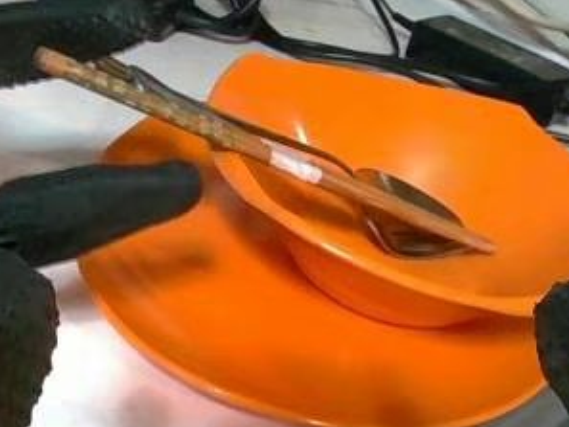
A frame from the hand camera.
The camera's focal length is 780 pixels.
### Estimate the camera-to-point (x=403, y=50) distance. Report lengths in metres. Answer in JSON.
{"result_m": 0.639}

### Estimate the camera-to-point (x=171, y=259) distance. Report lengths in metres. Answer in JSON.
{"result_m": 0.312}

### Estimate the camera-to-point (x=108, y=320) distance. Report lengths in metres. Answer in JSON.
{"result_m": 0.284}

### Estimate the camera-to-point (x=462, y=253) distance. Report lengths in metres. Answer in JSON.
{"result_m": 0.356}

